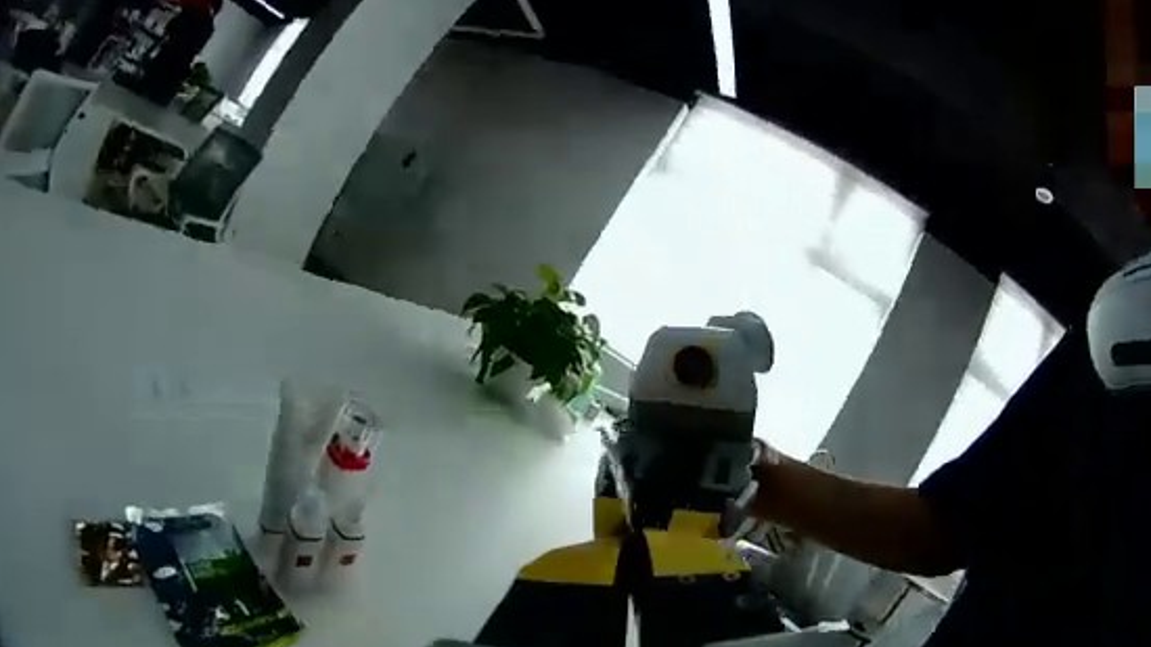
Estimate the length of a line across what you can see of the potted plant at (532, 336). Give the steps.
True size ≈ 34.3 cm
Edge pixels: (504, 394), (560, 281)
Size in pixels = sqrt((560 - 504)^2 + (394 - 281)^2) = 126 px
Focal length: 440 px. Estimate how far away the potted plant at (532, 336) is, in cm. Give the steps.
Distance = focal length * true size / size in pixels = 440 * 34.3 / 126 = 119.8 cm
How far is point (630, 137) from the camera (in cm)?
277.7
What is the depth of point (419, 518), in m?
0.50
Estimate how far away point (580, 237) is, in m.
2.76
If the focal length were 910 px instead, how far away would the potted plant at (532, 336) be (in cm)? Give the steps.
Distance = focal length * true size / size in pixels = 910 * 34.3 / 126 = 247.7 cm
